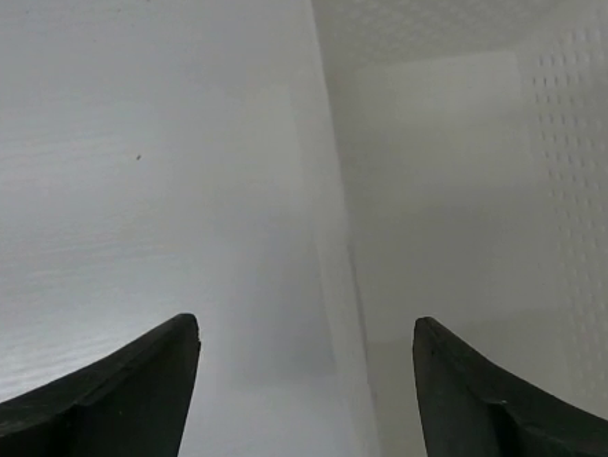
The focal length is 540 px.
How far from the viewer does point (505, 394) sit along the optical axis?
0.284 ft

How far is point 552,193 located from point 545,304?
56mm

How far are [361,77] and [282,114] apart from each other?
43 millimetres

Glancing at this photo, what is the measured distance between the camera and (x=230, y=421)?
252 millimetres

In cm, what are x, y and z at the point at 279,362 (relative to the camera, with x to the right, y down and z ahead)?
(-1.1, 6.4, 25.6)

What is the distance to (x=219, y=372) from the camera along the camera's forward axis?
0.832ft

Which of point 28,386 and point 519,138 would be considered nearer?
point 28,386

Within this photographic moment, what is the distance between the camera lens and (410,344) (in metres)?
0.26

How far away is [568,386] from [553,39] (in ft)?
0.56

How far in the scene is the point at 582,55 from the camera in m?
0.24

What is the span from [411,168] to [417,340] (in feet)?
0.46

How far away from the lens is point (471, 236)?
0.27m

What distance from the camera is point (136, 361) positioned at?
10.6 cm

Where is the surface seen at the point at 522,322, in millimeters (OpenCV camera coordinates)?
(110, 47, 265)

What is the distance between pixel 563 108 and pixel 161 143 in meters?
0.19

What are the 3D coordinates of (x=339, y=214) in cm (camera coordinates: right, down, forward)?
(1.7, -0.7, 26.2)

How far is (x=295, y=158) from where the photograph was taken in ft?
0.86

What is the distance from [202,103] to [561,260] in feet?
0.63

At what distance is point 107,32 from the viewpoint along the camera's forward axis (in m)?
0.26
